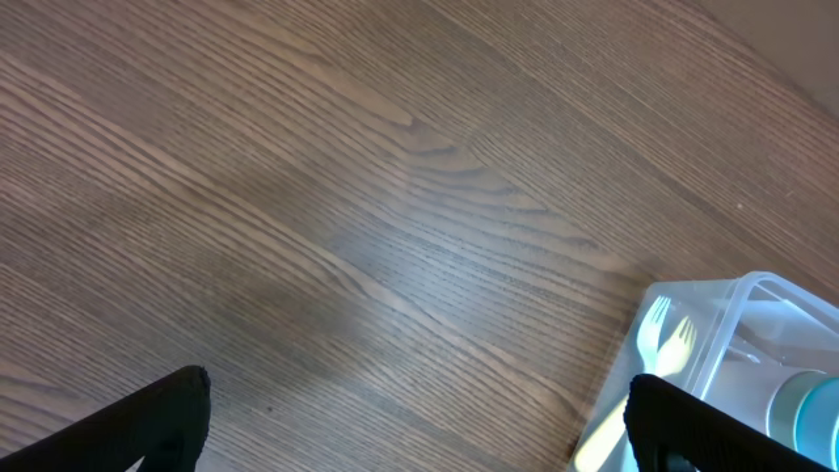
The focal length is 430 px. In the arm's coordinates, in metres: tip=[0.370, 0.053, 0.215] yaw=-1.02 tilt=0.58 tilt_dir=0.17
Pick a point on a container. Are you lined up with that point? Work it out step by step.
Container: at (764, 323)
Spot straight below the gripper: (348, 306)
Offset right in the picture ~ 0.326 m
Offset up in the picture ~ -0.014 m
Picture right, in the arm's axes = (cos(yaw), sin(yaw)) = (cos(-1.02), sin(-1.02)) = (0.523, -0.852)
Picture up, in the arm's axes = (-sin(yaw), cos(yaw)) = (0.852, 0.523)
Move = offset right * picture right + offset up * picture up = 0.326 * (0.523, -0.852) + (-0.014) * (0.852, 0.523) = (0.159, -0.285) m
Target = tip + move = (0.370, 0.053) + (0.159, -0.285) = (0.529, -0.232) m
Length of the move = sqrt(0.159**2 + (-0.285)**2) = 0.326 m
Lined up (within 0.02 m)? 0.326 >= 0.02, so no
